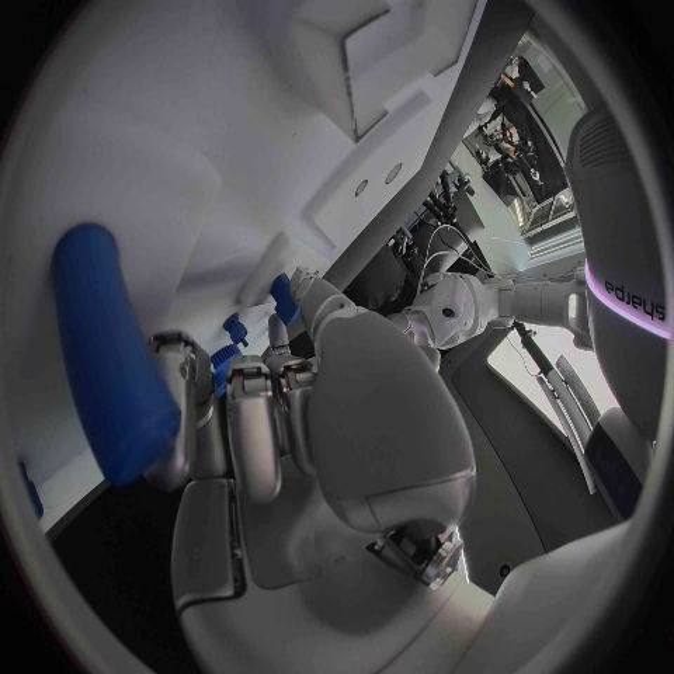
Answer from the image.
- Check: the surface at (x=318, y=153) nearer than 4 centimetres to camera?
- No
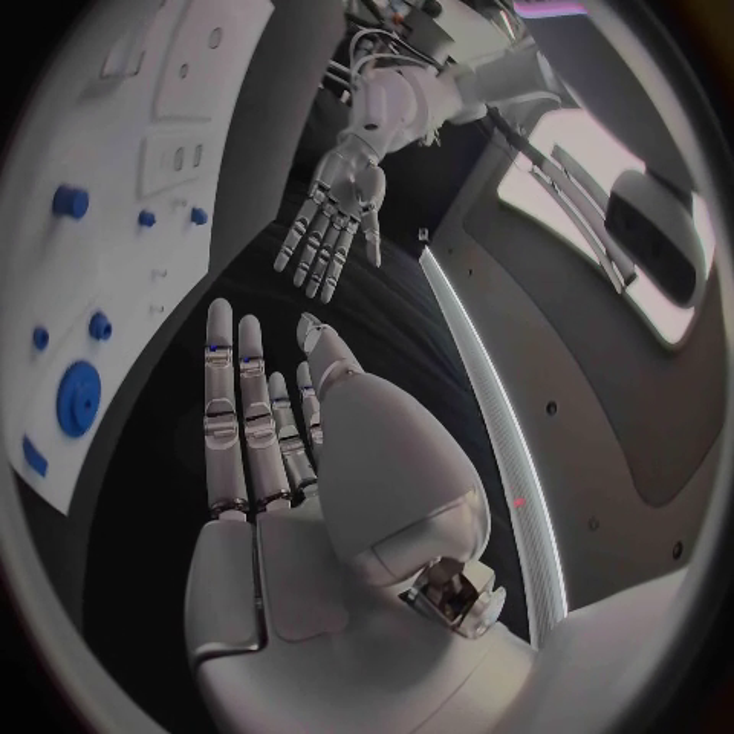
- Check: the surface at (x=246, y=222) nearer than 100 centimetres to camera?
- Yes
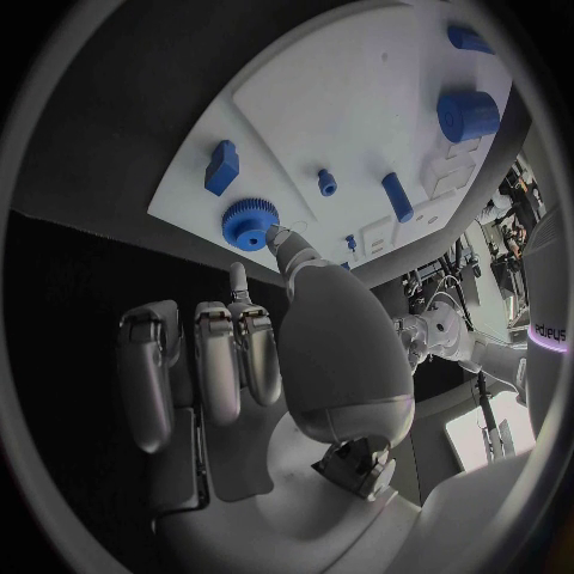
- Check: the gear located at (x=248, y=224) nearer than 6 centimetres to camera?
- No
